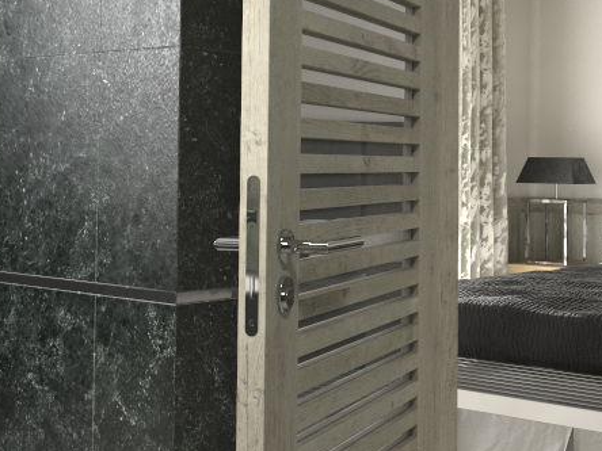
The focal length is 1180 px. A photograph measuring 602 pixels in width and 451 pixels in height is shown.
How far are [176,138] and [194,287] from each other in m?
0.34

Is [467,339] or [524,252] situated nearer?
[467,339]

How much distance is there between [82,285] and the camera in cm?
291

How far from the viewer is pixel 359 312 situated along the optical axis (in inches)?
98.4

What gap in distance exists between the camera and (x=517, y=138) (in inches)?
317

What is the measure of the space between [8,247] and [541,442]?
99.0 inches

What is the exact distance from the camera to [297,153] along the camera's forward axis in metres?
2.12

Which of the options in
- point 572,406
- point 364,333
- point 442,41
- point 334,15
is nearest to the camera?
point 334,15

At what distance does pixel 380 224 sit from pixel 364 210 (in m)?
0.06

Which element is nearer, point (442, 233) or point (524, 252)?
point (442, 233)

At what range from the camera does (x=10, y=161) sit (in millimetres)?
3106

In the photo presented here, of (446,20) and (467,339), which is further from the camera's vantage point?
(467,339)

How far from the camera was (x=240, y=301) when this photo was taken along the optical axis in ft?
6.66

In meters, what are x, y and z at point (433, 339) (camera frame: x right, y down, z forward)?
(0.33, 0.28, 2.93)

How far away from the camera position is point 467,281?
582 cm

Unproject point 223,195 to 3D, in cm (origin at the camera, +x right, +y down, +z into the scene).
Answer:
(-18, -7, 277)

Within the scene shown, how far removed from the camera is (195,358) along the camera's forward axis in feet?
8.97

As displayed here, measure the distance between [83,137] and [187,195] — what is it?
37cm

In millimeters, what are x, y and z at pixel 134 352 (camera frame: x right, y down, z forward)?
(-378, 288, 2782)

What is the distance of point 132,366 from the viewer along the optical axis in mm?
2790

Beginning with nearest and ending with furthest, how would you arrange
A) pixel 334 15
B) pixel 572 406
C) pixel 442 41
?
pixel 334 15, pixel 442 41, pixel 572 406

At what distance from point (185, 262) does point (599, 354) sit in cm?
243

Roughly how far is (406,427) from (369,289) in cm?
42
